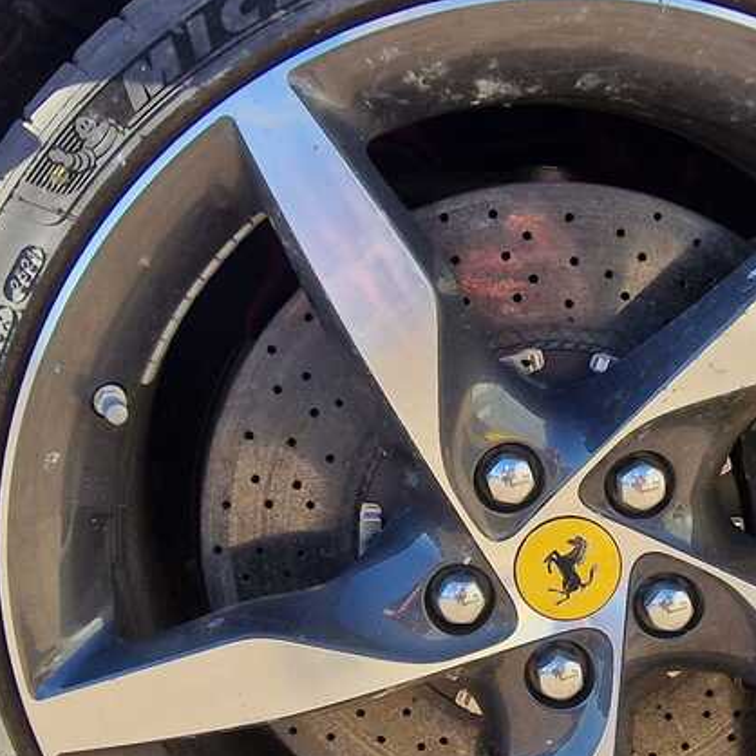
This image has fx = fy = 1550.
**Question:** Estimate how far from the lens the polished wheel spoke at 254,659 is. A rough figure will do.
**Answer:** That's 79 cm.

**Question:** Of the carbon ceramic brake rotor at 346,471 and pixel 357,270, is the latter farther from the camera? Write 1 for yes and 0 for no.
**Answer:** 0

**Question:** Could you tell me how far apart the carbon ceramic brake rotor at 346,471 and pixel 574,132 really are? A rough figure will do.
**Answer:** Close to 25 cm.

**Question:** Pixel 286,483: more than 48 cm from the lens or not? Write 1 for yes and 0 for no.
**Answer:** 1

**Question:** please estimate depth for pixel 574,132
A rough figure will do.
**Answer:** 94 cm, roughly.

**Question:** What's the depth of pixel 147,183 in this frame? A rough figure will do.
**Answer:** 75 cm or so.

